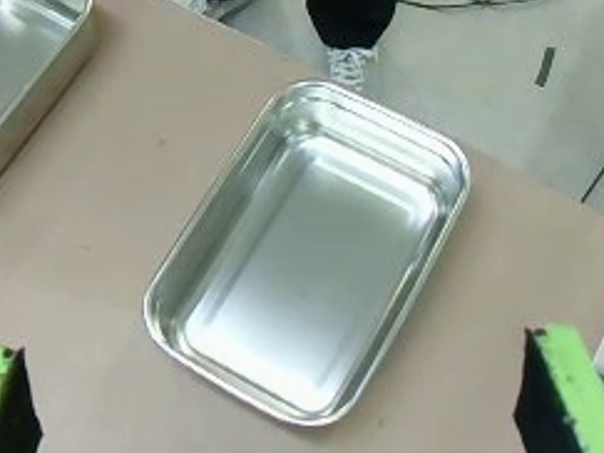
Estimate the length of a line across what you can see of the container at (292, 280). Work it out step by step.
Actual span ≈ 13.6 cm
Edge pixels: (210, 192), (410, 307)
Span in the image = √((410 - 210)² + (307 - 192)²) = 231 px
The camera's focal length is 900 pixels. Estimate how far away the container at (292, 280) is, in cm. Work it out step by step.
Depth = focal length · actual span / span in the image = 900 · 13.6 / 231 = 53.0 cm
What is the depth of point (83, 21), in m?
0.572
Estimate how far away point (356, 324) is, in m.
0.522
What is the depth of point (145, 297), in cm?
49.3
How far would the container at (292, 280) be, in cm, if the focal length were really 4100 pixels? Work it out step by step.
Depth = focal length · actual span / span in the image = 4100 · 13.6 / 231 = 241.4 cm
